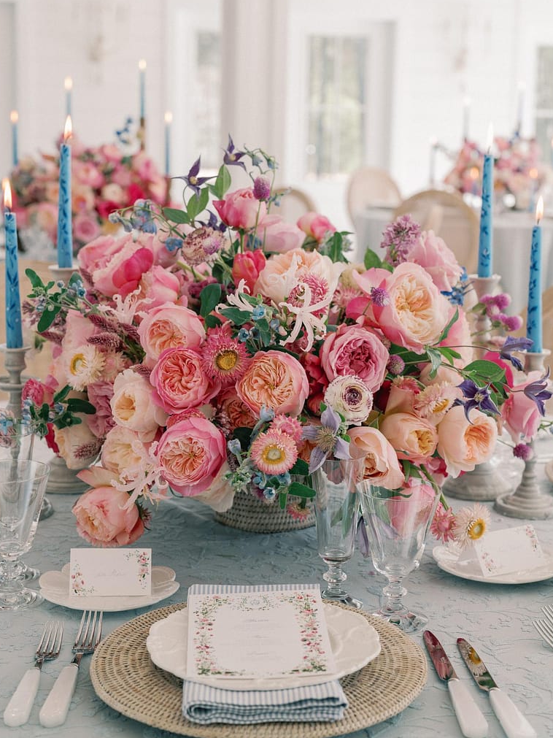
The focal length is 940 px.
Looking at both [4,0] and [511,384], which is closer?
[511,384]

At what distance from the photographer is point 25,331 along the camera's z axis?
1339 mm

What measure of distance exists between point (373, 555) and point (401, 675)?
0.15 meters

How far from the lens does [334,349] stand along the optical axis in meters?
0.98

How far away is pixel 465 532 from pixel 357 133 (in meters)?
6.56

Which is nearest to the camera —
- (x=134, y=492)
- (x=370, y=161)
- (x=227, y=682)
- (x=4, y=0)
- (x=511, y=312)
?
(x=227, y=682)

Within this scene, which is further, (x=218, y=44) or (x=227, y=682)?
(x=218, y=44)

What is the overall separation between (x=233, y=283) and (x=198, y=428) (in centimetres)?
21

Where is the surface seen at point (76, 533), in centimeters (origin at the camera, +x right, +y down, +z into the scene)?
(-25, 21, 118)

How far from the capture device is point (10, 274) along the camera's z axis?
116cm

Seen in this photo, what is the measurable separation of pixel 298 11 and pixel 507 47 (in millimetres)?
1772

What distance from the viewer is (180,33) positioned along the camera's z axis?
21.7ft

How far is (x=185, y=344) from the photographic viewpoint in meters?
0.99

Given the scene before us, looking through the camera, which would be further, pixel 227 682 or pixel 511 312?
pixel 511 312

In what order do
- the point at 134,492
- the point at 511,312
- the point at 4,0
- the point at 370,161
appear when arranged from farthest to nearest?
the point at 370,161, the point at 4,0, the point at 511,312, the point at 134,492

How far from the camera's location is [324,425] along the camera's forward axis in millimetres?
941

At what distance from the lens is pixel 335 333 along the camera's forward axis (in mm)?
996

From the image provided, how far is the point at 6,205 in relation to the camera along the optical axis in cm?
117

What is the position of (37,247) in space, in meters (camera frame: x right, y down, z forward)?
(-0.68, -0.34, 2.67)

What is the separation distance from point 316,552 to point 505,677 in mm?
323

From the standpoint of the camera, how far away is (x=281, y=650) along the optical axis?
2.65 feet

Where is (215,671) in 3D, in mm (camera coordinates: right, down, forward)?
(-50, 247, 769)

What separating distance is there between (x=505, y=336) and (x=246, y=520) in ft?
1.58
